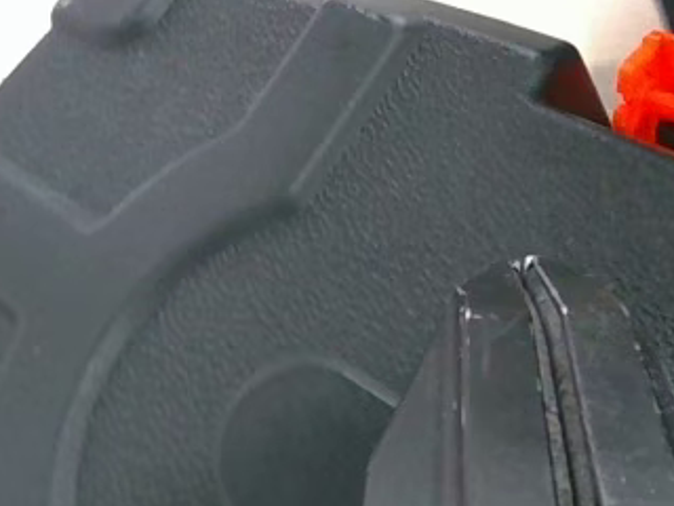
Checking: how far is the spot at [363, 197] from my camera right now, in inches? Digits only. 5.0
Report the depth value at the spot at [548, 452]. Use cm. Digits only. 6.2
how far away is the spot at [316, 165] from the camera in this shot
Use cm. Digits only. 13.2
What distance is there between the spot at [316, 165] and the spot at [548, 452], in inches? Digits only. 3.1
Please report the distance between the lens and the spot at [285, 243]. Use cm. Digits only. 12.7
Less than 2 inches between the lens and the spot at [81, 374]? no
